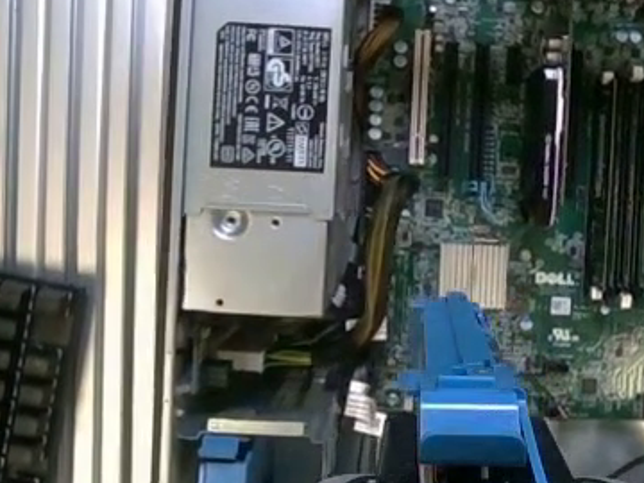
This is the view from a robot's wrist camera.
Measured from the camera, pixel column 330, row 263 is 0.33 metres away.
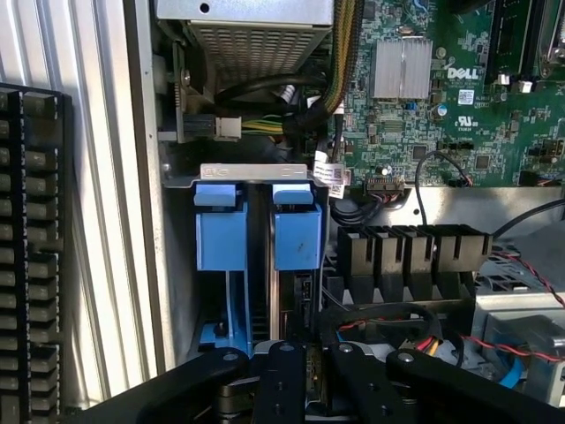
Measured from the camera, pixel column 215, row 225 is 0.15 metres away.
